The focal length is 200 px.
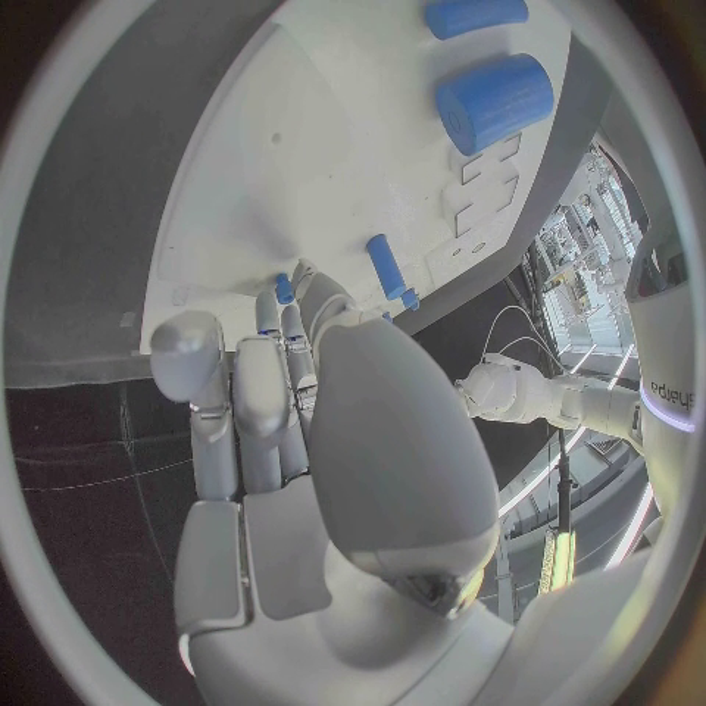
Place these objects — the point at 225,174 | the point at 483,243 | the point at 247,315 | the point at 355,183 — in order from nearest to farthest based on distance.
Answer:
the point at 225,174, the point at 355,183, the point at 247,315, the point at 483,243

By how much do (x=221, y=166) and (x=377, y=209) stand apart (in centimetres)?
10.5

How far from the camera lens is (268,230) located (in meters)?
0.111

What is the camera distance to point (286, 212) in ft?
0.347

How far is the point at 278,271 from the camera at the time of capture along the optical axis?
148 millimetres

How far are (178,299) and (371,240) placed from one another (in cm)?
15.3

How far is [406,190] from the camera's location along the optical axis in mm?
123

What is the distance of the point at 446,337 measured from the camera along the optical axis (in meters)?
0.766

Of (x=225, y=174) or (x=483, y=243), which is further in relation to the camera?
(x=483, y=243)

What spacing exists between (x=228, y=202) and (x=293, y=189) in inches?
1.40

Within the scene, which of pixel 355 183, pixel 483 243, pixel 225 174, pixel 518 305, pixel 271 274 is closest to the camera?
pixel 225 174

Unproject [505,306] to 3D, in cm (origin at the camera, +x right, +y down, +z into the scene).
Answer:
(63.8, -14.7, 64.0)

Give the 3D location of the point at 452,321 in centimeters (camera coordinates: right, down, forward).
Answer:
(43.6, -10.2, 74.7)

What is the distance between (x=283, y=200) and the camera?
0.097 meters

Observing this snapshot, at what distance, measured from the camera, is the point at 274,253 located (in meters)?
0.130

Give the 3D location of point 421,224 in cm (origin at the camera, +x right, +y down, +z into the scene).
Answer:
(7.0, -9.6, 16.4)

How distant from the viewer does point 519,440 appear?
2.787 ft

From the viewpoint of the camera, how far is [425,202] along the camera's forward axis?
139 mm

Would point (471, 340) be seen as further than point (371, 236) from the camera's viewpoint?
Yes

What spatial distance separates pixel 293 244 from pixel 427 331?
768 mm

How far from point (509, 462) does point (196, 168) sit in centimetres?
145.4

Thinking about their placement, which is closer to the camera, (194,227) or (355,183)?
(194,227)

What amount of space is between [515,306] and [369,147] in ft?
2.726
